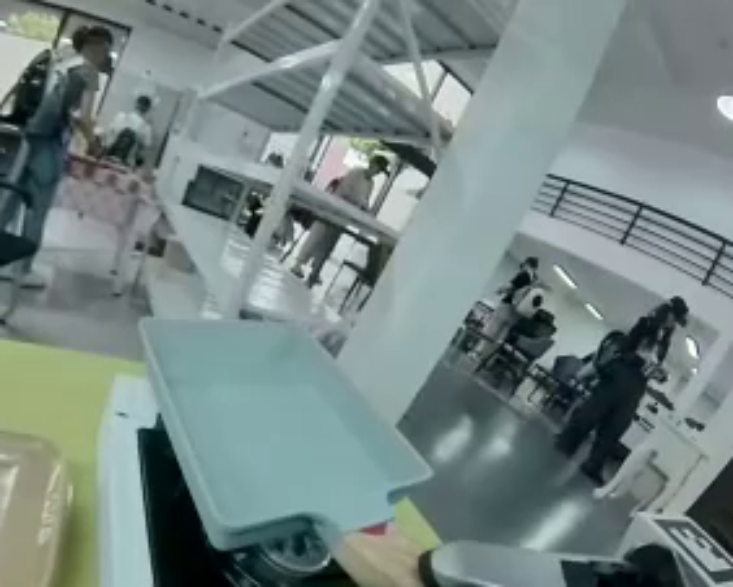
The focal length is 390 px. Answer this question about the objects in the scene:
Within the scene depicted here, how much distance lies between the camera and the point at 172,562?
0.173m

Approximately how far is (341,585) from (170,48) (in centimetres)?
576.5

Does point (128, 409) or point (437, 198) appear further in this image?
point (437, 198)

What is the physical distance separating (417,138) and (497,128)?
21.06 inches

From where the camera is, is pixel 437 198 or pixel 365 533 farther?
pixel 437 198

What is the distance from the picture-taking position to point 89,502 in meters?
0.241

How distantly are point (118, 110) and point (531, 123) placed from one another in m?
4.919

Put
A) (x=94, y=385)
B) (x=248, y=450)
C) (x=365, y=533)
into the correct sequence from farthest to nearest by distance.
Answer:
(x=94, y=385), (x=248, y=450), (x=365, y=533)

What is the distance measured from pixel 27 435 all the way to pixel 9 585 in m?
0.135

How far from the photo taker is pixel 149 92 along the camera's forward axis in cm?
436.2

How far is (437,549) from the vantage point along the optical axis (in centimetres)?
15.2

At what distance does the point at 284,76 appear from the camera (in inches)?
61.83

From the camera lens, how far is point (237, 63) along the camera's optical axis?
14.599 feet

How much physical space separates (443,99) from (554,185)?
2292 millimetres

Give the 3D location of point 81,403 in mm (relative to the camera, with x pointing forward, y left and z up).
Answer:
(354, 318, -111)

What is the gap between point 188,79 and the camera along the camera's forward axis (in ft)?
15.003

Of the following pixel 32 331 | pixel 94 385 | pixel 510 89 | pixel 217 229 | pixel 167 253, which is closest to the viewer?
pixel 94 385

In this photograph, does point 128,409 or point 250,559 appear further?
point 128,409

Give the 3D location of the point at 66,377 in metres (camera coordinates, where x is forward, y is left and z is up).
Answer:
(0.378, 0.360, -0.085)

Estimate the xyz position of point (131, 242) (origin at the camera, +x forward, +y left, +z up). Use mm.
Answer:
(2324, 1497, 405)

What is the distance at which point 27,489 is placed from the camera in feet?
0.605

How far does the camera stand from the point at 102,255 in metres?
2.784

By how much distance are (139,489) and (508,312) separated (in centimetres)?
503.7
